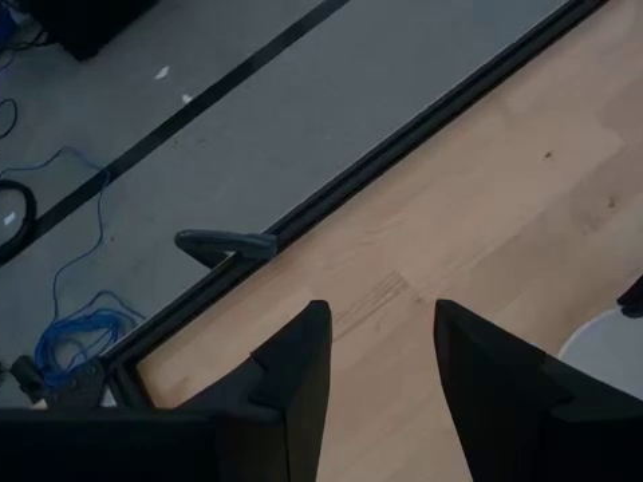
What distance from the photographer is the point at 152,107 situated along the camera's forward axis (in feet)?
5.100

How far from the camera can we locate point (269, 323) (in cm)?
40.5

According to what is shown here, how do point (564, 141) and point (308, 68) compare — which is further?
point (308, 68)

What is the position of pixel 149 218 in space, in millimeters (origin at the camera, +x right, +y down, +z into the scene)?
(-537, -69, 1392)

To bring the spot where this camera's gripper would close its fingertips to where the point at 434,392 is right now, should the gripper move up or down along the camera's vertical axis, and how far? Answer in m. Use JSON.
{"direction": "down", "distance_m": 0.105}

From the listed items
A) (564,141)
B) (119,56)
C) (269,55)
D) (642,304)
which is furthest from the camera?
(119,56)

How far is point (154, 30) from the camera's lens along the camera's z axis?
1.690m

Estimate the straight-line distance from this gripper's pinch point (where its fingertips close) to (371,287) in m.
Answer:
0.287

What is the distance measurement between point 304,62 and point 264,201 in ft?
1.703

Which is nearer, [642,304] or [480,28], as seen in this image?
[642,304]

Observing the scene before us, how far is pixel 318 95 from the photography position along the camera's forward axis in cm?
140.3

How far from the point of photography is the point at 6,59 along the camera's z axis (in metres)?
1.829

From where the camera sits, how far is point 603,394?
59mm

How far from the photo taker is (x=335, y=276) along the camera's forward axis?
40.5 centimetres

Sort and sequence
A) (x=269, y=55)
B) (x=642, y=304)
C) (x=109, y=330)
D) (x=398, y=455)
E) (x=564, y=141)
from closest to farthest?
(x=642, y=304) → (x=398, y=455) → (x=564, y=141) → (x=109, y=330) → (x=269, y=55)

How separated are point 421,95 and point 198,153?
73.0 centimetres

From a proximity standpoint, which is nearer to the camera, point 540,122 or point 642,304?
point 642,304

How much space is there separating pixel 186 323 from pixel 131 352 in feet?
0.180

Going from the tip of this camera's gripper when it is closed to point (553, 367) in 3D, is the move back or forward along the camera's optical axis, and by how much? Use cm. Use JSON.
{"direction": "back", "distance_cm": 4.0}

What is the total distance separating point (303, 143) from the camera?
53.20 inches

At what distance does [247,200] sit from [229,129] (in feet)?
0.907

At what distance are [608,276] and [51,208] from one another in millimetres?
1630

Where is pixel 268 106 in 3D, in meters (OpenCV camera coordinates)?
(-0.171, -0.440, 1.435)

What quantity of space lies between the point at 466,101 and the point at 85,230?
1.358 m

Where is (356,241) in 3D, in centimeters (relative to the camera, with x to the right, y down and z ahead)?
(3.4, 0.1, 41.2)

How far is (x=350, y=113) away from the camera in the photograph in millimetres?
1350

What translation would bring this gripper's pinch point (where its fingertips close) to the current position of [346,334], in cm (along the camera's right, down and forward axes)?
(0.6, 6.2, 27.5)
